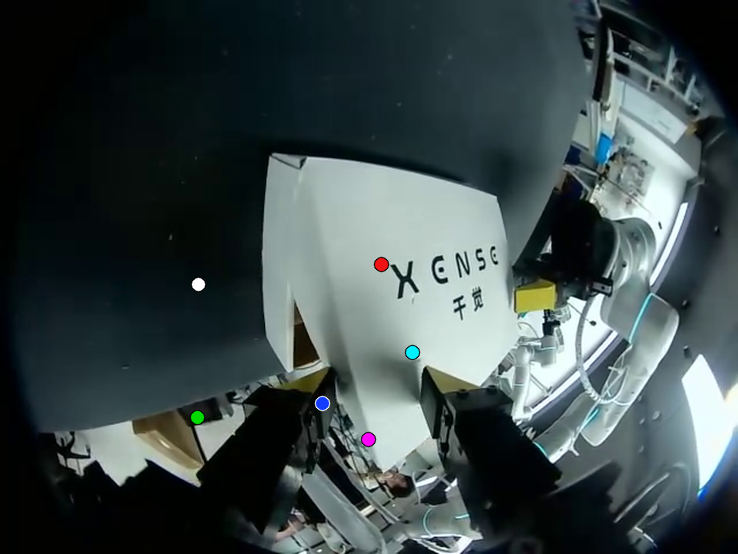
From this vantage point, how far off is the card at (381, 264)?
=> 109 millimeters.
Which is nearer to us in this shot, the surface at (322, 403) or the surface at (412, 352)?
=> The surface at (322, 403).
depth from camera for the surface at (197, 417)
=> 719 millimeters.
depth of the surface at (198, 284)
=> 116 millimeters.
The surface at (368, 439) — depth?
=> 111 millimeters.
